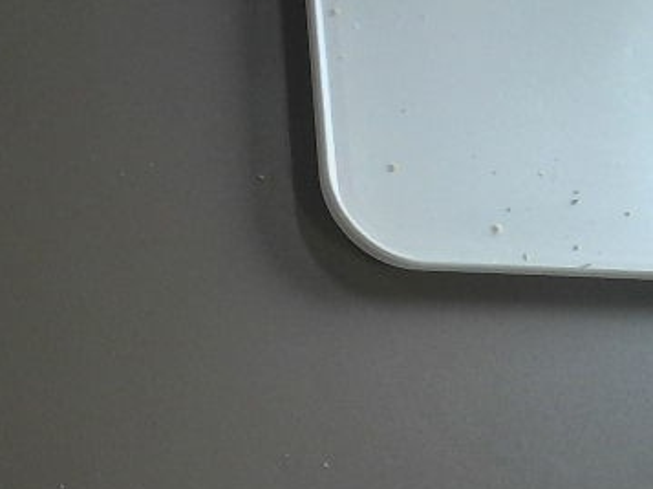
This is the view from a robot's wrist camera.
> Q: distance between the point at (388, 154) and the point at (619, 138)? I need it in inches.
4.3
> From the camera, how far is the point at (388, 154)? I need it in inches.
12.7
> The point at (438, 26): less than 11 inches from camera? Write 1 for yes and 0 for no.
0
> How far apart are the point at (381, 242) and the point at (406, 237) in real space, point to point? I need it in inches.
0.6
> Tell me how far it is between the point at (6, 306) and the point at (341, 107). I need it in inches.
5.6
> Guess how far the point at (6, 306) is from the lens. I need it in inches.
10.0
